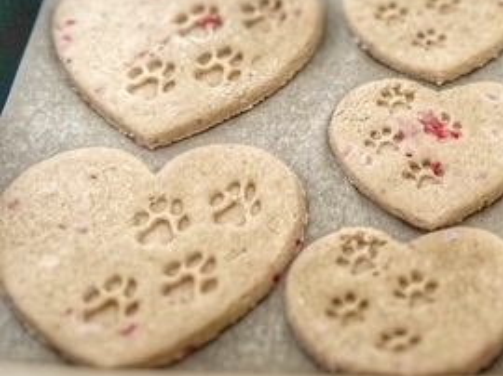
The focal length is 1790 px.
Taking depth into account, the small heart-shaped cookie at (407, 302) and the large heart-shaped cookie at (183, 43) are eleven centimetres apart.
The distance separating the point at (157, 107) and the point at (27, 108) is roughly four centimetres.
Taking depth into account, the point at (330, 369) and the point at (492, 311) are four centimetres apart.
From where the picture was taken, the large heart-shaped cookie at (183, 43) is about fifty-three centimetres away.
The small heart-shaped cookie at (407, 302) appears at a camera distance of forty-six centimetres.
